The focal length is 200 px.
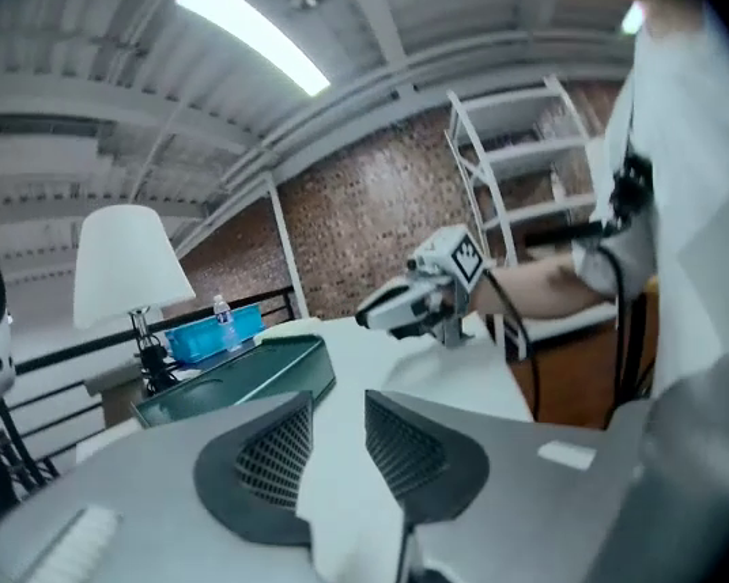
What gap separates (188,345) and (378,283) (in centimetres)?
203.0

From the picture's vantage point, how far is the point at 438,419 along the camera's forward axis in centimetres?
7.4

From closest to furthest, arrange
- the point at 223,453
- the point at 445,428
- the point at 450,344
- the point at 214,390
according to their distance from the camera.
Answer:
the point at 223,453
the point at 445,428
the point at 214,390
the point at 450,344

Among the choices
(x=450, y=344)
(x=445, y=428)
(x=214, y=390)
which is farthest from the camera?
(x=450, y=344)

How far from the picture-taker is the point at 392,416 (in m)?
0.086

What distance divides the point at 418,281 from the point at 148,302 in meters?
0.377

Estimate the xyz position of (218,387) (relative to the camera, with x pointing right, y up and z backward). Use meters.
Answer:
(-0.161, -0.110, -0.183)

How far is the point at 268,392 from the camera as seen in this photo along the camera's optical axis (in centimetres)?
17.9

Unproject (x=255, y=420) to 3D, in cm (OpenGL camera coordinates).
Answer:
(-4.3, -5.3, -6.8)

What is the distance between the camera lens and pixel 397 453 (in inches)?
3.20

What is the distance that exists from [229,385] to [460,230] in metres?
0.351

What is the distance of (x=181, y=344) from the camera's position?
0.606 m

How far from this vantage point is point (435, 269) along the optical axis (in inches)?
11.10

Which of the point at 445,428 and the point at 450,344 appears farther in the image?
the point at 450,344

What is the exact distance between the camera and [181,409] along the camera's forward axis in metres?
0.139

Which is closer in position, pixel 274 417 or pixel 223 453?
pixel 223 453

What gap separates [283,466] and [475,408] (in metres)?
0.189

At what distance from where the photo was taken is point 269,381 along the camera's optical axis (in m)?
0.186

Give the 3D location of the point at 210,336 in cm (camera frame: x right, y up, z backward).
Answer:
(-59.9, -18.0, -66.0)

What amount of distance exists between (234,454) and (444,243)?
294mm

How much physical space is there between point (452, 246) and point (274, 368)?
10.57 inches

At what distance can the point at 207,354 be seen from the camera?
0.638 meters

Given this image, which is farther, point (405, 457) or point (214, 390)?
point (214, 390)
